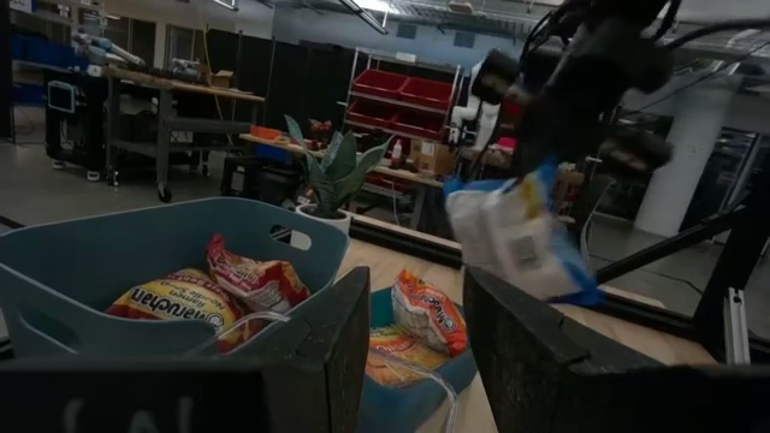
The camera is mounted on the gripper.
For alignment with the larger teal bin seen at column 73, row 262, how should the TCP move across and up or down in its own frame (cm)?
Left 28.0 centimetres / down 9.2 centimetres.
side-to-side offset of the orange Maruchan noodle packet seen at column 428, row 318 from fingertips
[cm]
Right 3.0 centimetres.
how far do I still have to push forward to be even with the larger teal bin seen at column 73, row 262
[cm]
20.0 centimetres.
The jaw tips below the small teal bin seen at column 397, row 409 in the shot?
No.
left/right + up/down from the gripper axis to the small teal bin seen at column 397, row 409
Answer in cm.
Left 0.3 centimetres / down 18.3 centimetres.
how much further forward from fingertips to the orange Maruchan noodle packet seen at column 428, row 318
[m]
0.237 metres.
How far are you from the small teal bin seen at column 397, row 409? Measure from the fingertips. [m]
0.227 metres.
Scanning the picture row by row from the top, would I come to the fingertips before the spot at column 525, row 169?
No.
